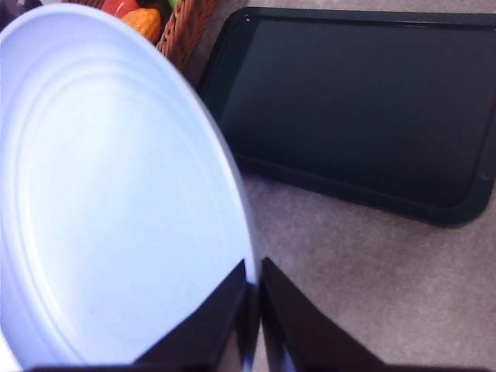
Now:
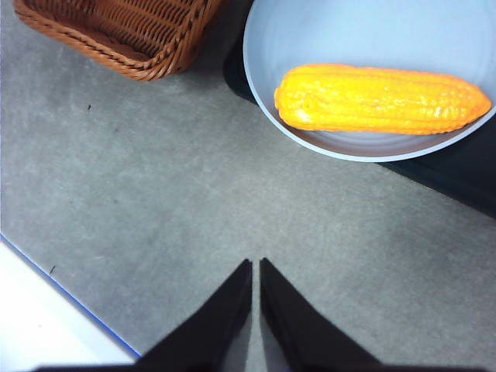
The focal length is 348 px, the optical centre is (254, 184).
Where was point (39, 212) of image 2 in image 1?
hidden
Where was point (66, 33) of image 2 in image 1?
hidden
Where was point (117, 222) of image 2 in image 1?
hidden
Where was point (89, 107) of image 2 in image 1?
hidden
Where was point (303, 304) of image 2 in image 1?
on the gripper
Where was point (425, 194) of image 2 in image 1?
[364, 213]
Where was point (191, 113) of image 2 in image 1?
hidden
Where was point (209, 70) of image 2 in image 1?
hidden
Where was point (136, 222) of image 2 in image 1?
hidden
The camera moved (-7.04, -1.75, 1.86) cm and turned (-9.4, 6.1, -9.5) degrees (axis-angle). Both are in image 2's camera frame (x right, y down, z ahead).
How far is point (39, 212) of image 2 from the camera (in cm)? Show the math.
Match in image 1: hidden, so can't triangulate
Depth by eye ≈ 34.6 cm
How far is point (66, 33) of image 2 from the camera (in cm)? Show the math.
Match in image 1: hidden, so can't triangulate
Depth by eye ≈ 29.9 cm
